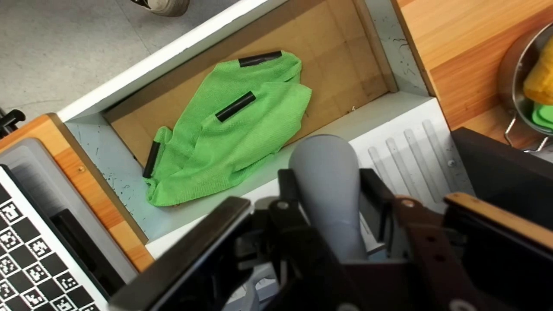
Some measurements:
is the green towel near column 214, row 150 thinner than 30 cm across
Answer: Yes
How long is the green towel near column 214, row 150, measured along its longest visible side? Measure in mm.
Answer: 246 mm
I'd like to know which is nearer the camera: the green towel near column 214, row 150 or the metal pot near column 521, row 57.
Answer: The metal pot
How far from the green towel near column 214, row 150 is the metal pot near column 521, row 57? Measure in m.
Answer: 0.302 m
